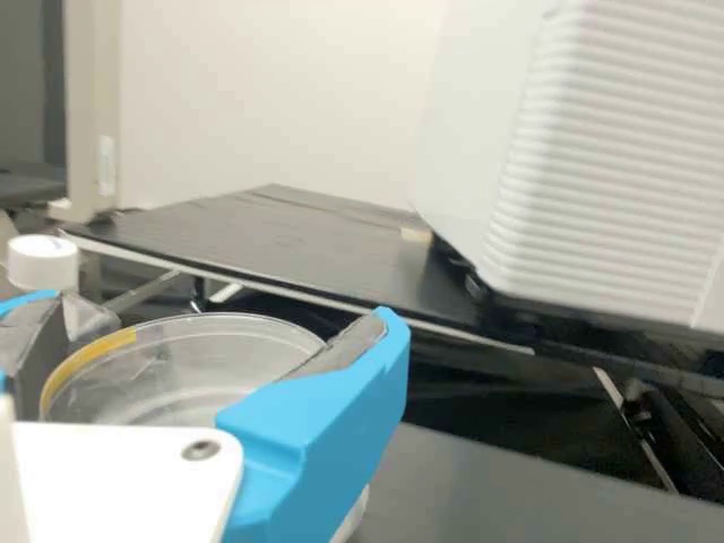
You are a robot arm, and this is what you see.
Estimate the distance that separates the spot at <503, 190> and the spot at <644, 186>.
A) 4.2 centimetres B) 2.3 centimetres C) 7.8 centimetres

C

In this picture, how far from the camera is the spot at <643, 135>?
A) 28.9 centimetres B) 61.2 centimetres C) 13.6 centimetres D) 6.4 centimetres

A

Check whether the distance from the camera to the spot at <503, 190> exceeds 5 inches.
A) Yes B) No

A

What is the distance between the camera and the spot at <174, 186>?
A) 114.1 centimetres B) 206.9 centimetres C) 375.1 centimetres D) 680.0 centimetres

A

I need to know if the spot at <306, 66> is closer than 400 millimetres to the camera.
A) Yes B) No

B

